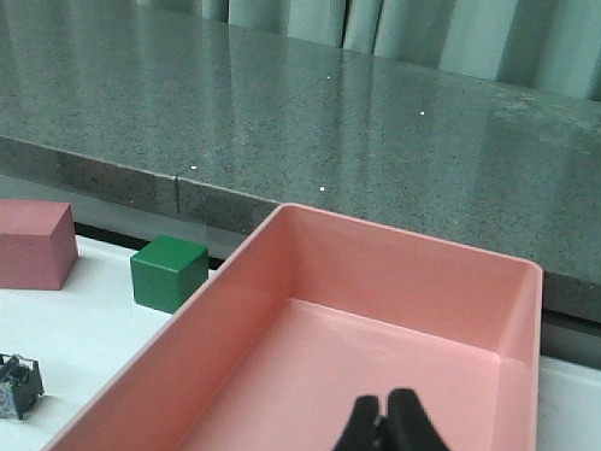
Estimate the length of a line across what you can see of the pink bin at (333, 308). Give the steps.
Actual size ~ 29.2 cm
Edge pixels: (77, 415), (537, 347)
Size in pixels = sqrt((537 - 77)**2 + (415 - 347)**2) = 465 px
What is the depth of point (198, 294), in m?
0.407
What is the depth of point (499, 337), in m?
0.549
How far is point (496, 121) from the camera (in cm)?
87.4
